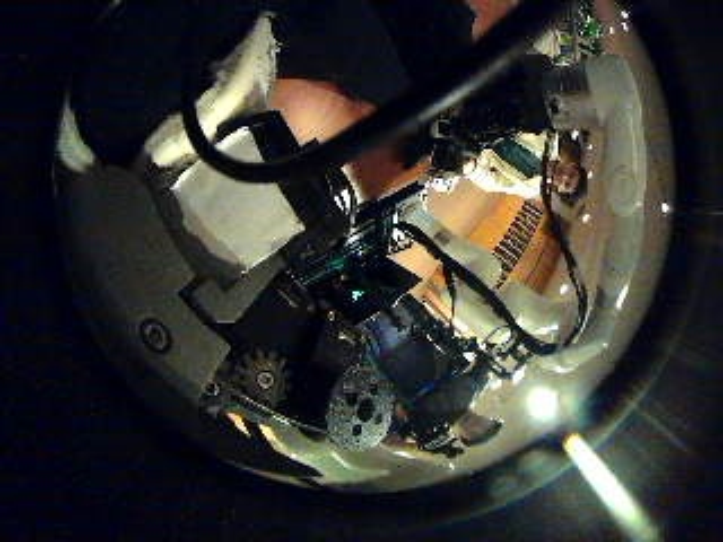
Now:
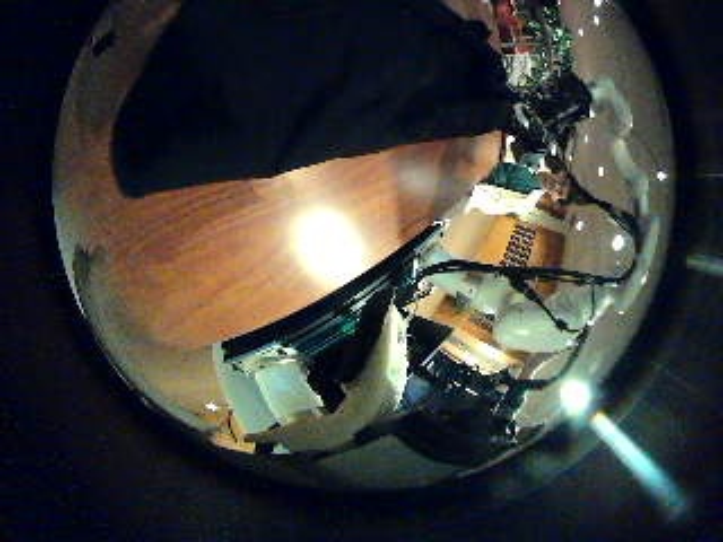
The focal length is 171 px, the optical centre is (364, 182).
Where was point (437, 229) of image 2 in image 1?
[419, 190]
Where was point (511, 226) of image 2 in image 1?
[520, 201]
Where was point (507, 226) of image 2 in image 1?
[515, 200]
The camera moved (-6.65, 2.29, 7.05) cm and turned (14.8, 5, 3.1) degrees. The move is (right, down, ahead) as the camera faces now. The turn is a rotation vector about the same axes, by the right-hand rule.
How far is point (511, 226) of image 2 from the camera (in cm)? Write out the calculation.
Match in image 1: (520, 201)
Lens distortion: too large to triangulate
Depth ≈ 381.6 cm
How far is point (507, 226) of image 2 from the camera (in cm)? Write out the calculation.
Match in image 1: (515, 200)
Lens distortion: too large to triangulate
Depth ≈ 388.7 cm
